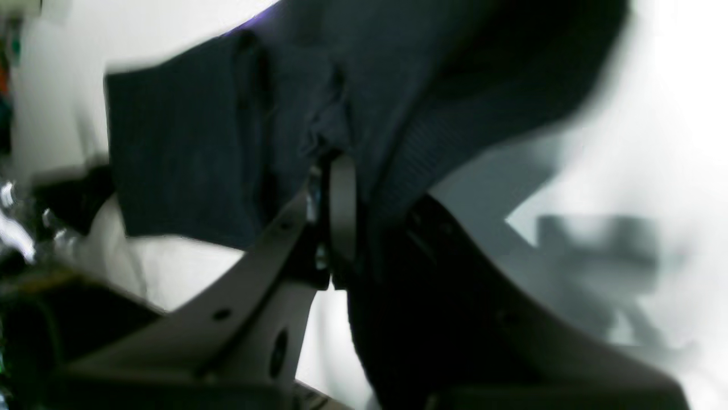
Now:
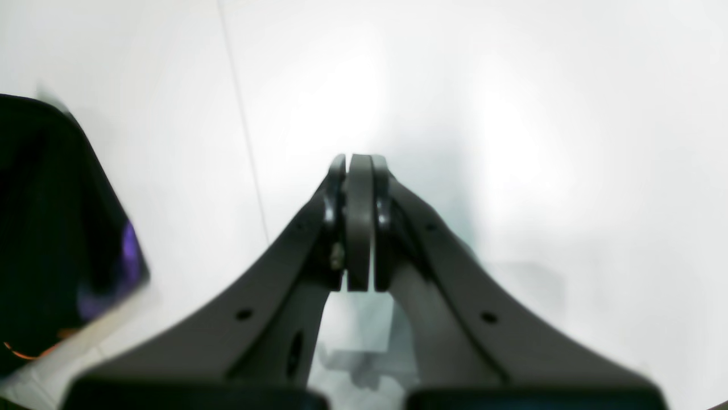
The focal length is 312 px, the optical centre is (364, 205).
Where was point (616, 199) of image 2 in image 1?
out of view
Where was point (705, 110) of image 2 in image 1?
out of view
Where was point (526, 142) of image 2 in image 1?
out of view
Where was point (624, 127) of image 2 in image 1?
out of view
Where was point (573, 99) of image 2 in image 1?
out of view
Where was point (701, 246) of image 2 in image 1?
out of view
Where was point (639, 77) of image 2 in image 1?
out of view
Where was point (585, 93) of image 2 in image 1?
out of view
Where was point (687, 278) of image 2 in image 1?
out of view
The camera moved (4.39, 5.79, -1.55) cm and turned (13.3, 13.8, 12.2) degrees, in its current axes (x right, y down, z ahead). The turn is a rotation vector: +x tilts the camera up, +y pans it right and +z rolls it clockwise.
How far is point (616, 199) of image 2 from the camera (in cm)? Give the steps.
Same point in image 1: out of view, so can't triangulate
Estimated depth ≈ 16.1 cm
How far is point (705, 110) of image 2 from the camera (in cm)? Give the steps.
Same point in image 1: out of view, so can't triangulate
Estimated depth ≈ 15.0 cm
